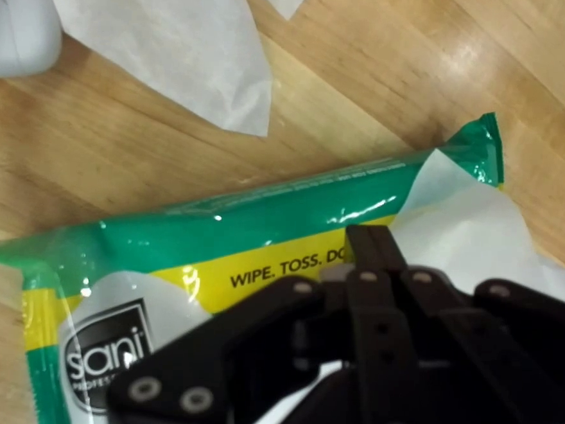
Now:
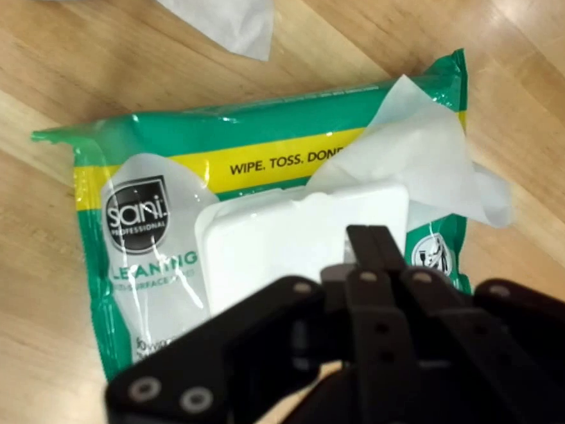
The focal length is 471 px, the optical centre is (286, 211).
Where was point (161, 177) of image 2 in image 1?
[140, 301]
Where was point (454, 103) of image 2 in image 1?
[491, 175]
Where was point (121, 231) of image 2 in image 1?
[86, 384]
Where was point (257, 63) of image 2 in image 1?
[255, 140]
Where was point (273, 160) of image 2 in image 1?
[284, 265]
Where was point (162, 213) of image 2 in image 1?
[143, 350]
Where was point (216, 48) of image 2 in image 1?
[204, 125]
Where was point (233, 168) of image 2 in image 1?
[234, 279]
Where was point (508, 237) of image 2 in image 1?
hidden
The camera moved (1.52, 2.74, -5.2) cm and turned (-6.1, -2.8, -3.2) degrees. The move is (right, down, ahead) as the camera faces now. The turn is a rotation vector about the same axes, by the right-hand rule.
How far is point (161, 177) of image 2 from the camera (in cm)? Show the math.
Same point in image 1: (140, 301)
Lens distortion: small
With the camera's turn undone = (140, 301) rotated by (6.1, 2.8, 3.2) degrees = (163, 242)
Disparity in y = 242 - 177 = 65 px
Pixels from centre = 242 - 211 = 31 px
Depth = (focal length × move down - pixels from centre × move ahead) / disparity = (471 × 2.74 - 31 × (-5.2)) / 65 = (1290.54 - (-161.2)) / 65 = 1451.74 / 65 = 22.3 cm
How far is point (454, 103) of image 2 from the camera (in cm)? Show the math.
Same point in image 1: (491, 175)
Lens distortion: small
With the camera's turn undone = (491, 175) rotated by (6.1, 2.8, 3.2) degrees = (525, 135)
Disparity in x = 525 - 454 = 71 px
Pixels from centre = 525 - 286 = 239 px
Depth = (focal length × move right - pixels from centre × move ahead) / disparity = (471 × 1.52 - 239 × (-5.2)) / 71 = (715.92 - (-1242.8)) / 71 = 1958.72 / 71 = 27.6 cm
